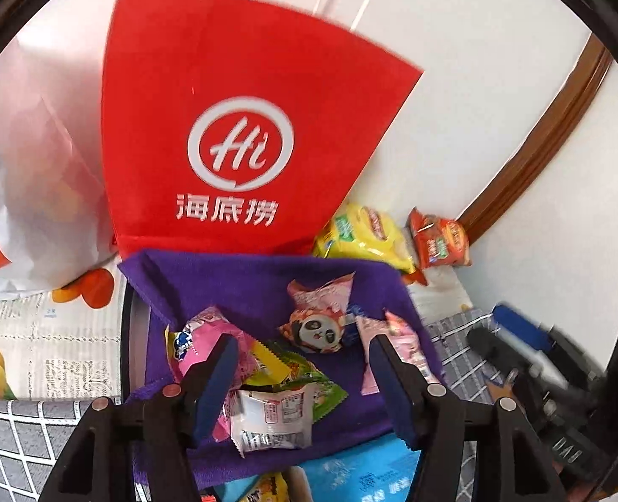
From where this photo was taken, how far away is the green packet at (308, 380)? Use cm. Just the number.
19.7
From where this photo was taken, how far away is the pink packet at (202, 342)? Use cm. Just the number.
16.8
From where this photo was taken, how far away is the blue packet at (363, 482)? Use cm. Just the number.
13.6
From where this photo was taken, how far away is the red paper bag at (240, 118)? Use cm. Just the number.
16.9
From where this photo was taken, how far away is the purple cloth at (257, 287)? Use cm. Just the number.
28.4
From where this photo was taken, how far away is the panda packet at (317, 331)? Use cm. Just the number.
24.0
